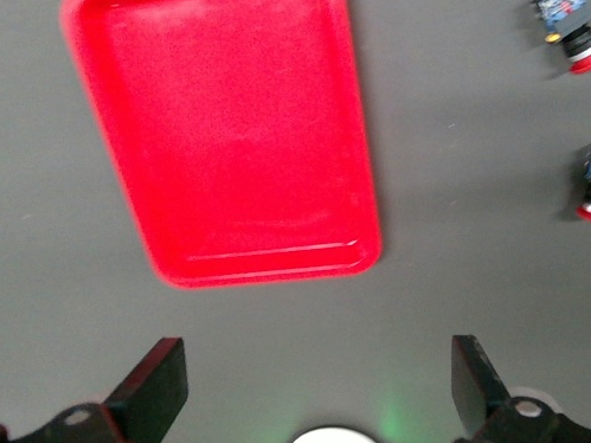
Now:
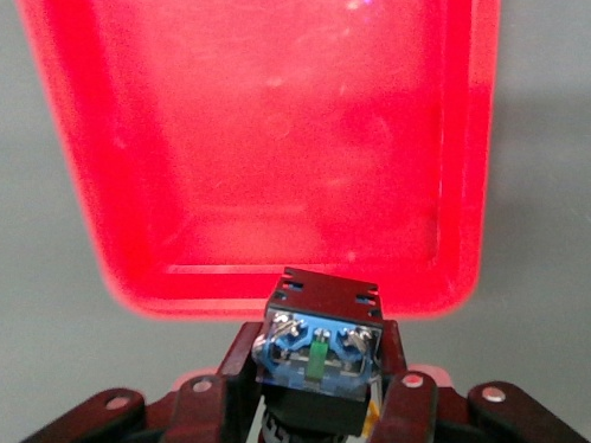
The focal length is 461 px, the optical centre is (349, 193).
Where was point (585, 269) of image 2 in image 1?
[455, 238]
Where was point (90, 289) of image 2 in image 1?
[141, 274]
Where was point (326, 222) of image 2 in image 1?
[284, 219]
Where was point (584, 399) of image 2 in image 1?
[477, 330]
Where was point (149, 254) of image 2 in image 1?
[177, 247]
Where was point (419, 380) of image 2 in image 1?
on the gripper
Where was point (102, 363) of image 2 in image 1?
[152, 325]
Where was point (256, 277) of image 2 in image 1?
[244, 258]
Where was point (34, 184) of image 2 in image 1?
[105, 208]
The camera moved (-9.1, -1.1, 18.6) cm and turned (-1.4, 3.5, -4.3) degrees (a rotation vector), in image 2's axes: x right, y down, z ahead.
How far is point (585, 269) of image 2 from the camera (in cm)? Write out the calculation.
Match in image 1: (455, 238)
Lens distortion: small
With the camera's turn undone = (455, 238) rotated by (1.4, -3.5, 4.3) degrees = (422, 233)
Parallax in x = 422 - 585 = -163 px
Pixels from centre = 422 - 349 = 73 px
Depth = (focal length * move right - pixels from centre * move ahead) / parallax = (461 * (-9.1) - 73 * 18.6) / (-163) = (-4195.1 - 1357.8) / (-163) = -5552.9 / (-163) = 34.1 cm
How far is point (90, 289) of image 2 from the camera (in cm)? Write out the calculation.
Match in image 1: (141, 274)
Lens distortion: small
With the camera's turn undone = (141, 274) rotated by (1.4, -3.5, 4.3) degrees = (102, 247)
Parallax in y = 247 - 289 = -42 px
Pixels from centre = 247 - 193 = 54 px
Depth = (focal length * move down - pixels from centre * move ahead) / parallax = (461 * (-1.1) - 54 * 18.6) / (-42) = (-507.1 - 1004.4) / (-42) = -1511.5 / (-42) = 36.0 cm
